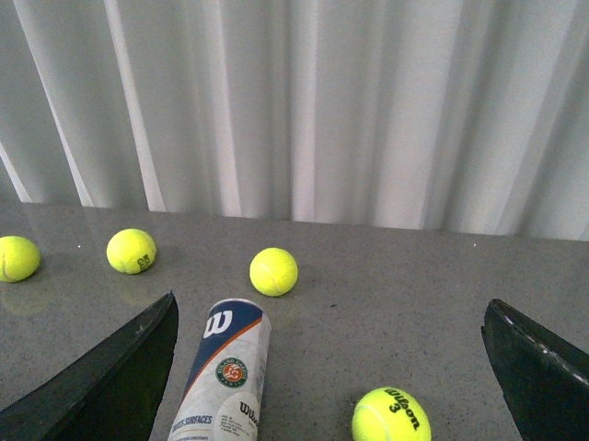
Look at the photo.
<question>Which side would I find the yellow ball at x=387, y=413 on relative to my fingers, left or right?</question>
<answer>Right</answer>
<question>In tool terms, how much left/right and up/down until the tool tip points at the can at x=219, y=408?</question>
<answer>Left: 73 mm, down: 223 mm</answer>
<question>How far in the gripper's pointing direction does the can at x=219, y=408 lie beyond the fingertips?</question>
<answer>115 mm</answer>
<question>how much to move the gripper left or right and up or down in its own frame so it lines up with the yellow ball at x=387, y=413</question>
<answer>Right: 72 mm, down: 229 mm</answer>
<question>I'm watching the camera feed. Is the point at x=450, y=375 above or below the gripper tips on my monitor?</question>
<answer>Below</answer>
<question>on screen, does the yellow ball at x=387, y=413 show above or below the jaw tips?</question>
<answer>Below</answer>
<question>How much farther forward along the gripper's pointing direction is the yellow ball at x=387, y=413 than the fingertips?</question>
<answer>115 mm</answer>
